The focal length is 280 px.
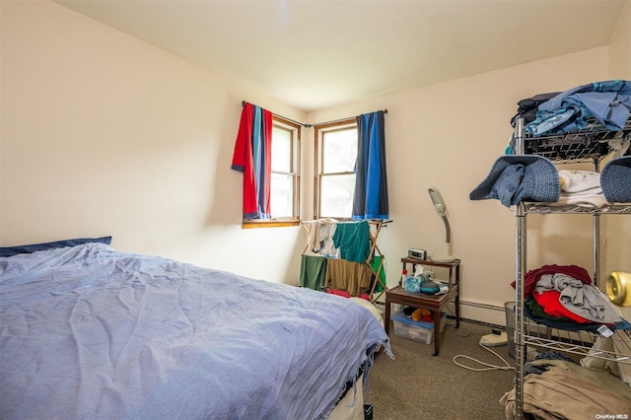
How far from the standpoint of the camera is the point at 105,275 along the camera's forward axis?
60.2 inches

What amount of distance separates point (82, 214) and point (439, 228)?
3.27 metres

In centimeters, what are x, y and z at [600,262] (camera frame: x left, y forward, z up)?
(-236, 233, -44)

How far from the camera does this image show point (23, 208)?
1.82m

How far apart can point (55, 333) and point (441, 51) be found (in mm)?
3108

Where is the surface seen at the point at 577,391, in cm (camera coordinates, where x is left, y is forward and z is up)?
(-112, 120, -78)

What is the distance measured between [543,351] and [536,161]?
1589 mm

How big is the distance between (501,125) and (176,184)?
3.21 meters

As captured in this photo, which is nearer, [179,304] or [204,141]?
[179,304]

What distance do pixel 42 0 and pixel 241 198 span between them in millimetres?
2098

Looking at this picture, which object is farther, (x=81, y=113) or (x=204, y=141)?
(x=204, y=141)

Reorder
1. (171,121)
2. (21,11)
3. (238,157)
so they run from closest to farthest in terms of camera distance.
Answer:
1. (21,11)
2. (171,121)
3. (238,157)

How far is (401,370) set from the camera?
6.57 ft

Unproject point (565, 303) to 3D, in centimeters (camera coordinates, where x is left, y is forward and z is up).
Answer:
(-120, 135, -45)

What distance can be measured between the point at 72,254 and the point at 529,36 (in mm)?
3683

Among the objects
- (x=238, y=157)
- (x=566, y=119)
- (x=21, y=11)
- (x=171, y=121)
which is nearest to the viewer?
(x=566, y=119)

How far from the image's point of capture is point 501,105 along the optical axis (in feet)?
9.16

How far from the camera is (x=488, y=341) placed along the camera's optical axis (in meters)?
2.34

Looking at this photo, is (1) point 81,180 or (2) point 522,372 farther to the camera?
(1) point 81,180

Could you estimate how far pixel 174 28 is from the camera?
7.38 ft

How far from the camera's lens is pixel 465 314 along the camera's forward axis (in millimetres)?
2932

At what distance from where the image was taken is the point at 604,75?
2.38 meters

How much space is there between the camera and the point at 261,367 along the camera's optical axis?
795 mm
